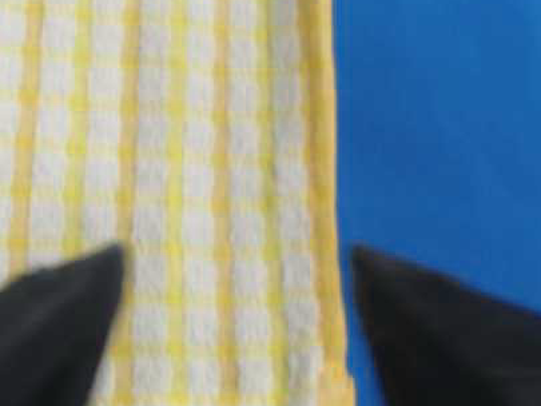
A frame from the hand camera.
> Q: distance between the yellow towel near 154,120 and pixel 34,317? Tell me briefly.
About 12.5cm, straight-line.
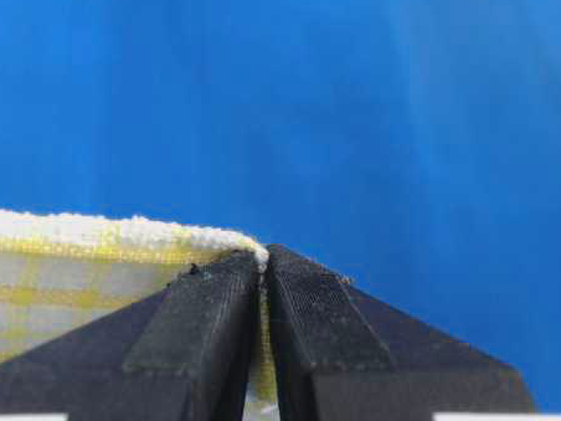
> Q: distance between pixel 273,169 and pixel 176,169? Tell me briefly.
About 3.7cm, straight-line.
